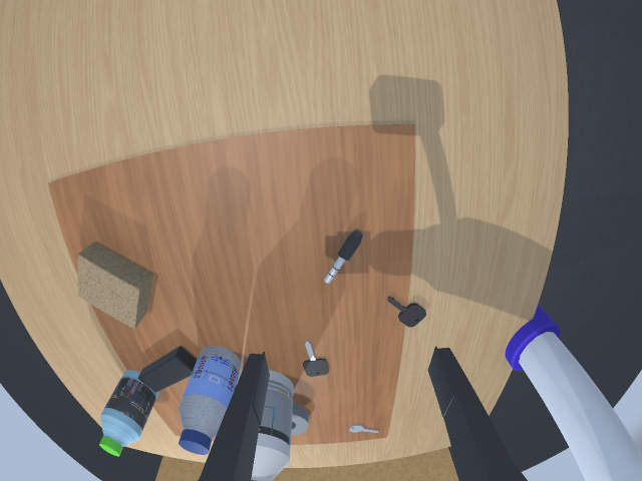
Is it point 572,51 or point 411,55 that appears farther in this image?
point 572,51

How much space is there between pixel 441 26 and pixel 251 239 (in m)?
0.250

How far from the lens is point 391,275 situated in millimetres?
269

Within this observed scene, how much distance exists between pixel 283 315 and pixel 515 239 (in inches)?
10.09

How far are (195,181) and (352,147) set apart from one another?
135 millimetres

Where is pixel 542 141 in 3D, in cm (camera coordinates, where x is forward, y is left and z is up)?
(21.7, -22.0, 9.8)

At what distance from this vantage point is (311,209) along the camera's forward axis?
0.792 feet

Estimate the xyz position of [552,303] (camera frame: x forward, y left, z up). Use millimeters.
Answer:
(1248, -1307, -354)

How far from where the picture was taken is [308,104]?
20.8 cm

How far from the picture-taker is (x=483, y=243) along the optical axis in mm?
260

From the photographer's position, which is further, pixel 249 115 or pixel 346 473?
pixel 346 473

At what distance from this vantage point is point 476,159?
0.744 feet

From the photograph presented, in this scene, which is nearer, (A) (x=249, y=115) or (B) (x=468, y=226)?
(A) (x=249, y=115)

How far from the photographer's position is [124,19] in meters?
0.163

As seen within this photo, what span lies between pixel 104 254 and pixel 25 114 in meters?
0.203

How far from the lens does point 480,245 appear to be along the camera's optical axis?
0.856 ft

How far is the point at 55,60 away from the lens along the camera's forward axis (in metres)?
0.166
